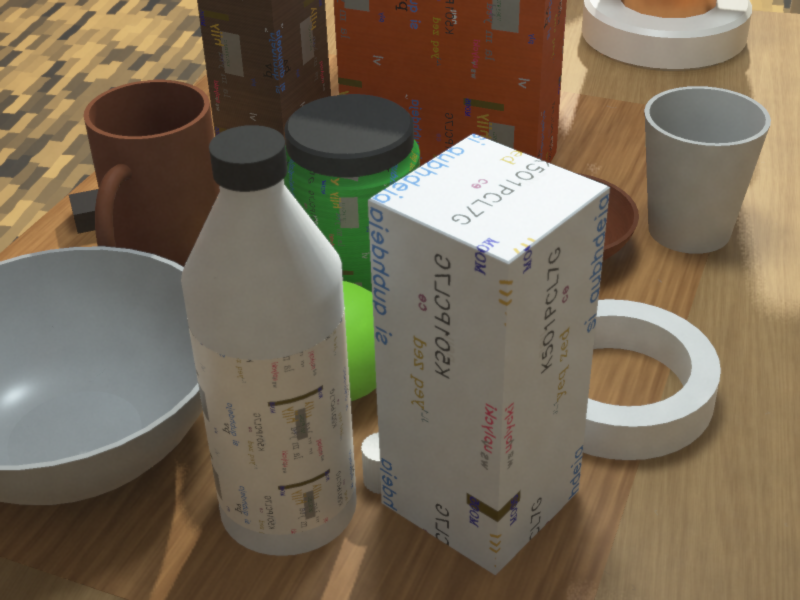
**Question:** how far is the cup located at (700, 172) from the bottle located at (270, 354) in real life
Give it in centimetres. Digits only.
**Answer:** 33.8

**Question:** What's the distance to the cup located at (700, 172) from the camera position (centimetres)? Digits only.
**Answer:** 70.6

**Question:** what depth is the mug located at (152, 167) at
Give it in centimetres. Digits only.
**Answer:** 66.8

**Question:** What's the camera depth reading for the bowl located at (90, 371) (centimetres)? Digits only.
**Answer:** 66.0

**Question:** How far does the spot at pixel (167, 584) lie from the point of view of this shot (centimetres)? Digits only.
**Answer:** 54.9

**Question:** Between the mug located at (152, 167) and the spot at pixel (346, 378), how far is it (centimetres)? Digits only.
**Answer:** 21.3

